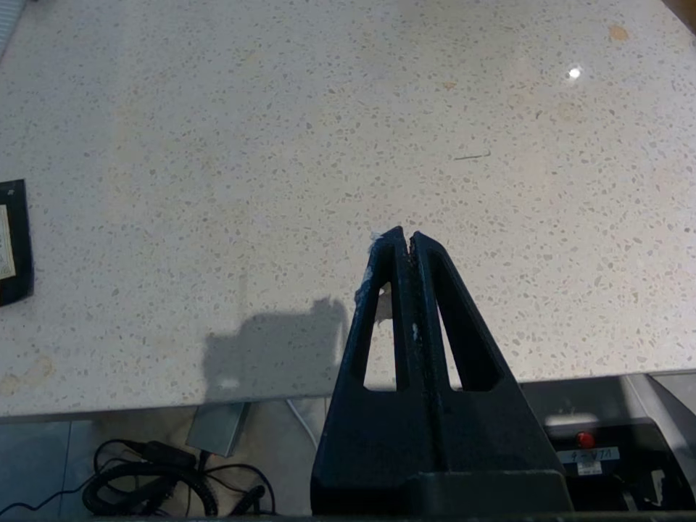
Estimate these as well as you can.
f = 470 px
how far apart point (606, 443) and point (200, 162)
Measure in inches. Round it. Say it as you would aloud. -> thirty-four inches
From the camera's point of view, which is nearer: point (606, 443) or point (572, 216)? -> point (572, 216)
What distance separates point (656, 191) from the camera, in inches? Round it. Say it as you would aloud. -> twelve inches
Estimate the distance between the camera and point (153, 470). Measure in inches. Round it. Say it as you would aloud. -> forty-four inches
What depth would a depth sensor at the camera report for point (185, 417), in inches? Round it. Say it as you would aloud. -> forty-seven inches
Point (200, 162) is how far from the camera, in inches? Round it. Say it as you would aloud. -> thirteen inches
